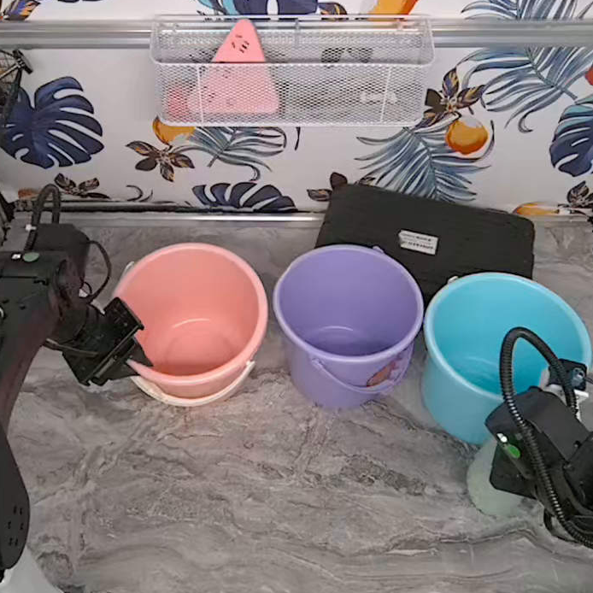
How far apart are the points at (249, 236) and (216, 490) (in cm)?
50.3
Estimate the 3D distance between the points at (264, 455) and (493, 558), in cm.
33.8
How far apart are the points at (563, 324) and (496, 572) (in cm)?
34.2
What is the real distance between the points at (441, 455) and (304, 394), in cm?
22.3
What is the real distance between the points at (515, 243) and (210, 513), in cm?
68.4
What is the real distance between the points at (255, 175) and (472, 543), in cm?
72.1
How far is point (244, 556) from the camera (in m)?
0.851
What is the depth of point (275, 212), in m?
1.290
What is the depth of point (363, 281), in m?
0.932
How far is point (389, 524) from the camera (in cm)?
87.8
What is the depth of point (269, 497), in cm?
89.9
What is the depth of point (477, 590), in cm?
82.4
